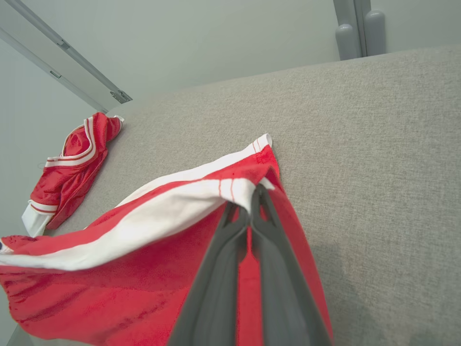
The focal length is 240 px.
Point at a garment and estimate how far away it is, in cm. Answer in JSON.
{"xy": [70, 168], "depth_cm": 39.4}
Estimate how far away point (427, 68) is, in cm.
21.5
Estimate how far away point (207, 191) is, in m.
0.100
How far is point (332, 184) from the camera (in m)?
0.193
